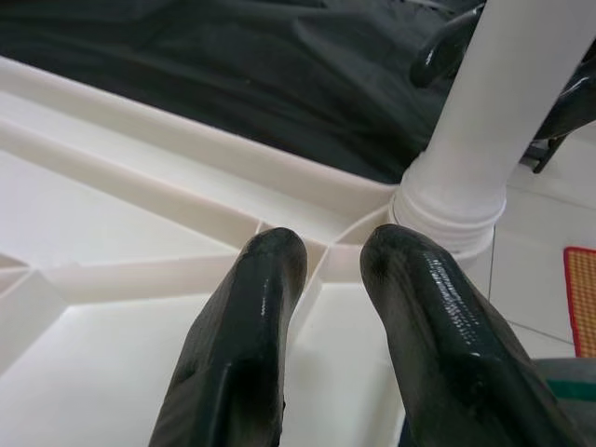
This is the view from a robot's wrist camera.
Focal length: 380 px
[request] Between pixel (65, 320) and pixel (84, 170), how much farther out is the latter?
1. 58 mm
2. 38 mm
[reply] 1
[request] How far back from the lens is pixel (280, 52)?
1. 209 mm
2. 603 mm
3. 355 mm
4. 1025 mm
[reply] 3
[request] is pixel (122, 203) closer than 140 mm to the camera
1. Yes
2. No
[reply] 2
[request] Roughly how far is pixel (158, 133) from pixel (65, 320) in the actual scene?
1. 71 mm
2. 43 mm
3. 118 mm
[reply] 3
[request] At what distance from the camera does pixel (201, 166) appear?
1. 80 mm
2. 112 mm
3. 157 mm
4. 220 mm
[reply] 4
[request] What is the depth value of pixel (207, 150)?
1. 985 mm
2. 2093 mm
3. 463 mm
4. 218 mm
[reply] 4
